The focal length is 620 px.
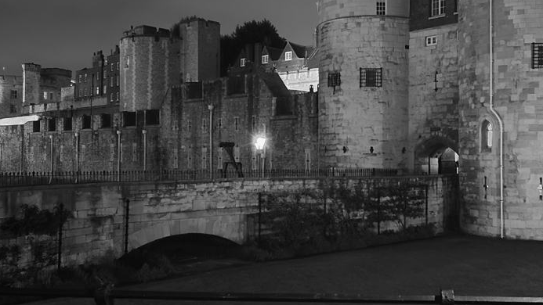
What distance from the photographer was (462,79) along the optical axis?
24.8 m

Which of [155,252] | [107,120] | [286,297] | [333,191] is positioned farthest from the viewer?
[107,120]

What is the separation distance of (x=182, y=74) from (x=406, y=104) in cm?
2760

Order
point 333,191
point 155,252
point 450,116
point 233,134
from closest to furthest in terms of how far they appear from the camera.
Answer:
point 155,252, point 333,191, point 450,116, point 233,134

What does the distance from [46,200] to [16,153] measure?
4278cm

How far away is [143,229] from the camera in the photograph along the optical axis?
57.9 feet

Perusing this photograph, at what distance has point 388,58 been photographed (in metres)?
29.3

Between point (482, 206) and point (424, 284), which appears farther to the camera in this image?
point (482, 206)

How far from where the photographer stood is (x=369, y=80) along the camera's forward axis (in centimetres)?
2926

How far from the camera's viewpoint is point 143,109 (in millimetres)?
48124

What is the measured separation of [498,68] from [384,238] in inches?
303

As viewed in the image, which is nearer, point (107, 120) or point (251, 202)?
point (251, 202)

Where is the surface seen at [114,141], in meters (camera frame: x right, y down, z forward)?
(-11.43, -0.81, 46.14)

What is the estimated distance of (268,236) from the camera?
20.3 metres

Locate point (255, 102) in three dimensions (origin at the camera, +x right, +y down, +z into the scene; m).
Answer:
(-0.88, -2.89, 35.42)

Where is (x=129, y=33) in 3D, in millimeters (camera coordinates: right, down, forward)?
(-12105, -10233, 53231)

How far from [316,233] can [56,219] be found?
8.92 metres

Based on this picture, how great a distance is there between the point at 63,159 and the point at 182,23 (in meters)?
15.2

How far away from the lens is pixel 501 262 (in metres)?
18.5

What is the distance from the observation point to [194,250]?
23141 mm

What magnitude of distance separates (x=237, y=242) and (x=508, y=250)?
895 cm

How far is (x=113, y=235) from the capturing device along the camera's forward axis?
16946 mm

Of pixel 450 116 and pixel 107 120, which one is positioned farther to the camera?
pixel 107 120
